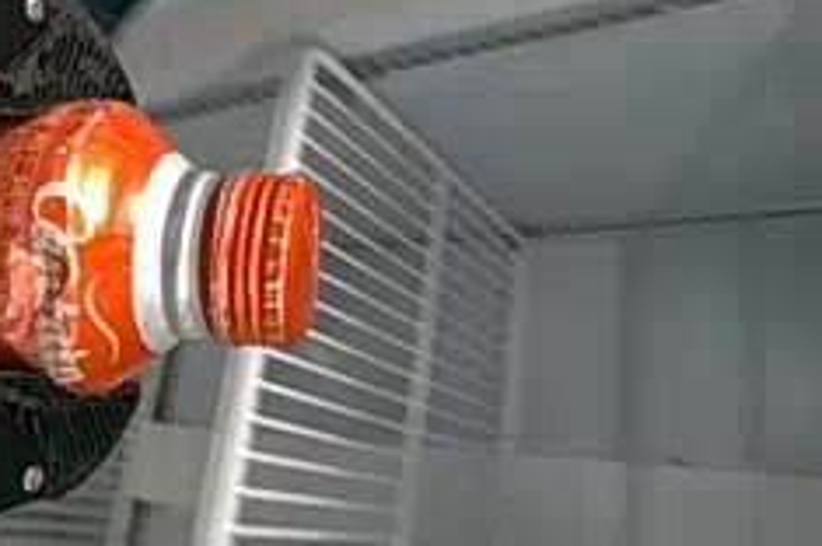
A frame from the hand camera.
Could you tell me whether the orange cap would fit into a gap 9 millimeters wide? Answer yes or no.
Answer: no
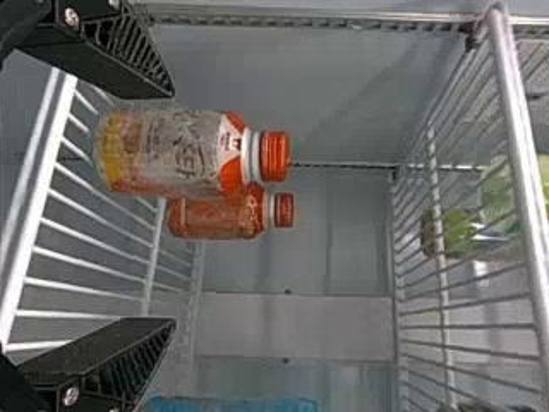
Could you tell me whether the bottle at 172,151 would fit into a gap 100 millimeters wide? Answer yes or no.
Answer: yes
